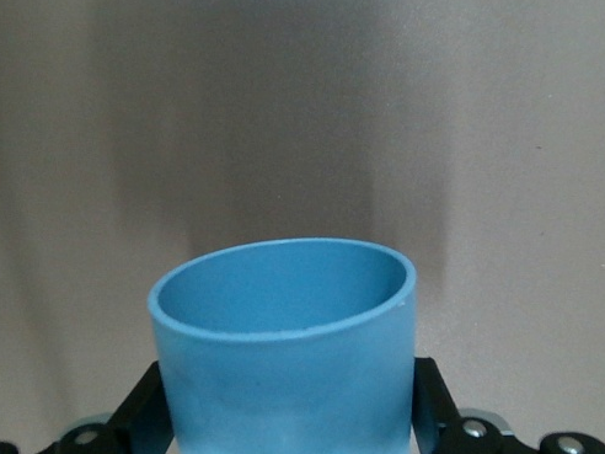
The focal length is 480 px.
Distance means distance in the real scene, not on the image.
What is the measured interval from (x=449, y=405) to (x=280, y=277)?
76 millimetres

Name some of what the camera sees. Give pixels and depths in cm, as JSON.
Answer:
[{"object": "cup", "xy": [285, 370], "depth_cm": 11.5}]

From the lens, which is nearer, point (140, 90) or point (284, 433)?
point (284, 433)

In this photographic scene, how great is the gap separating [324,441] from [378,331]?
1.20 inches

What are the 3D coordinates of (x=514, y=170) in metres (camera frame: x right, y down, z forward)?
(0.093, -0.025, 0.202)

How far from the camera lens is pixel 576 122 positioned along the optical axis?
0.199 metres

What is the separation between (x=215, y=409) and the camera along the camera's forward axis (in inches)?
4.78

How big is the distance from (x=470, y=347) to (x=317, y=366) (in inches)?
4.57

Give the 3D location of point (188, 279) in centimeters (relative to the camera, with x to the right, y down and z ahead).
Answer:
(-3.8, 1.8, 16.2)

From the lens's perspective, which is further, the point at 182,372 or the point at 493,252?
the point at 493,252

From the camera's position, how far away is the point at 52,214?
220 mm

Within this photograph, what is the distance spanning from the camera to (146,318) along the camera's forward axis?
218mm

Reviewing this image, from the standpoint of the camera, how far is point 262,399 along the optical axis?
0.384 ft

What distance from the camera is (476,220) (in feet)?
0.670

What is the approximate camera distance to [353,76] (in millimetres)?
206

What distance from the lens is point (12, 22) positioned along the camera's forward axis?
21.9cm

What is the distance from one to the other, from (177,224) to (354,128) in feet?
0.294
